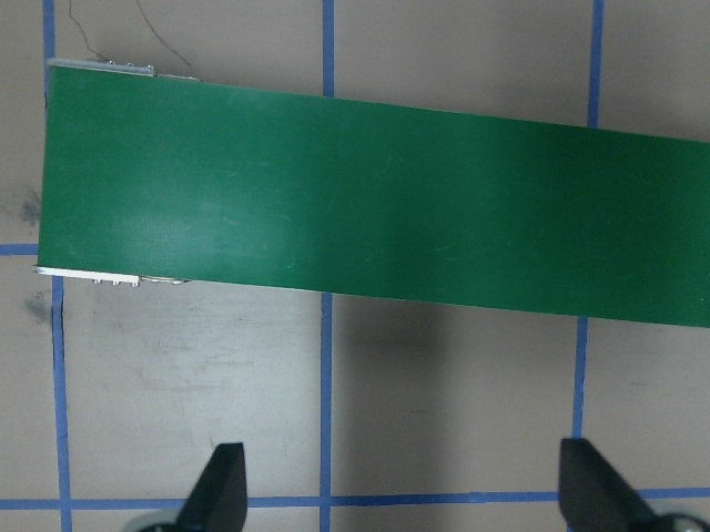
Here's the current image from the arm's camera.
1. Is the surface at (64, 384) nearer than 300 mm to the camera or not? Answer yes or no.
No
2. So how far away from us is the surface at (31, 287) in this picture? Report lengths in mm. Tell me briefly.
Close to 462 mm.
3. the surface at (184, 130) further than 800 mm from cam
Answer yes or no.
No
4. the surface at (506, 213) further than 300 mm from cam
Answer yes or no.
Yes
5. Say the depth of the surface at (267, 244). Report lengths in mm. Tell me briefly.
The surface at (267, 244) sits about 396 mm away.
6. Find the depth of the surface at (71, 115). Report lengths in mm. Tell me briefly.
379 mm, roughly.
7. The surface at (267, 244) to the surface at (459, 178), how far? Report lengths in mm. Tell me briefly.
About 158 mm.
